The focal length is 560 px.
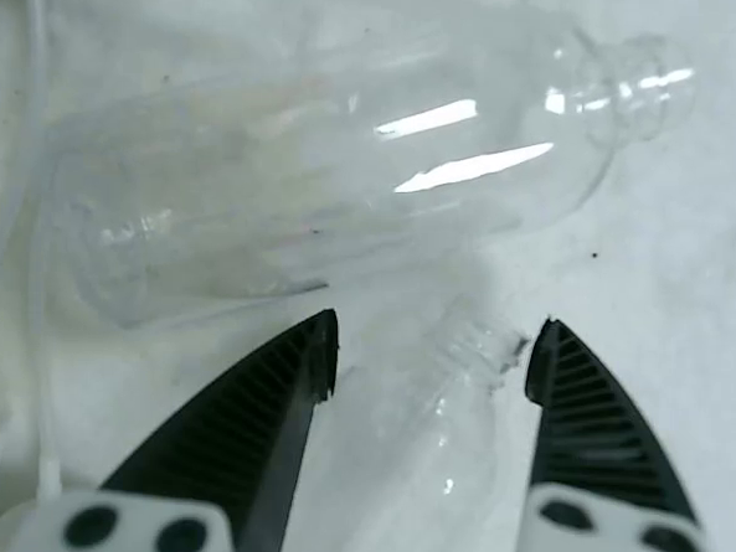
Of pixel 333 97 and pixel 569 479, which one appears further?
pixel 333 97

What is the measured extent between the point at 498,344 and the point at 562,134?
0.179ft

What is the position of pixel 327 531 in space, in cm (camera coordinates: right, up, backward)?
(-1.1, -6.6, -14.6)

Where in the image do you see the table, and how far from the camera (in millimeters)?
(696, 259), 145 millimeters

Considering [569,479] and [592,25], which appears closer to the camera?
[569,479]

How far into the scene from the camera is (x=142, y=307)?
0.135 metres

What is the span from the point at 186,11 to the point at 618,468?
12.7 cm

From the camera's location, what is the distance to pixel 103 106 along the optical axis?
0.423 feet

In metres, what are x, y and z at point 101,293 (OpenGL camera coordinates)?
(-0.063, -0.004, -0.134)

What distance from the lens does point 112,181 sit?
13.2cm

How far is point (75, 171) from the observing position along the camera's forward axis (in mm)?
130

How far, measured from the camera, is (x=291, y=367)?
0.115m

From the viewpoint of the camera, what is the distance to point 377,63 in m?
0.134

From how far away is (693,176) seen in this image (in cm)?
14.2

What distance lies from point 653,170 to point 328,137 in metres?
0.082

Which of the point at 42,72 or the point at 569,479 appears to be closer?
the point at 569,479

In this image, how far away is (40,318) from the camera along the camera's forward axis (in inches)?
5.19

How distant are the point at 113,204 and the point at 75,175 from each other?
10mm

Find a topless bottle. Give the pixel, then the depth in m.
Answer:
(454,408), 0.144 m
